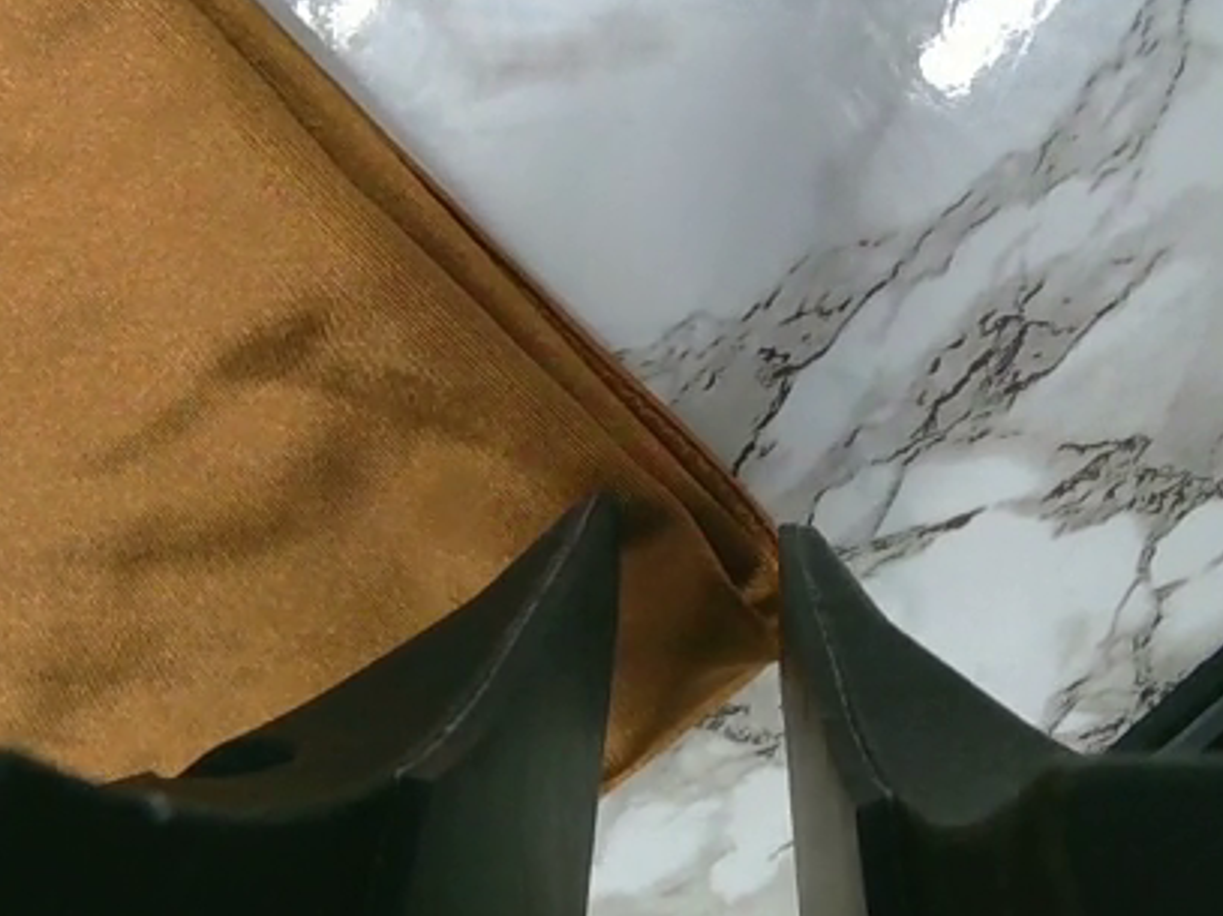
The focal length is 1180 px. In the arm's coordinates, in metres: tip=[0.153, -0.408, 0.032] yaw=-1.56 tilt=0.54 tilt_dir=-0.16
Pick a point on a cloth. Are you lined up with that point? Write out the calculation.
Cloth: at (166, 406)
Where the gripper would land: (682, 512)
Gap right in the picture ≈ -0.066 m
Gap up in the picture ≈ 0.017 m
Picture right, in the arm's axes = (cos(yaw), sin(yaw)) = (cos(-1.56), sin(-1.56)) = (0.011, -1.000)
Picture up, in the arm's axes = (-sin(yaw), cos(yaw)) = (1.000, 0.011)
Move = gap right × picture right + gap up × picture up = -0.066 × (0.011, -1.000) + 0.017 × (1.000, 0.011) = (0.016, 0.066) m
New position = tip + move = (0.153, -0.408) + (0.016, 0.066) = (0.169, -0.342) m
Distance to move = √(0.016² + 0.066²) = 0.068 m
Lined up (within 0.02 m)? 0.068 ≥ 0.02, so no
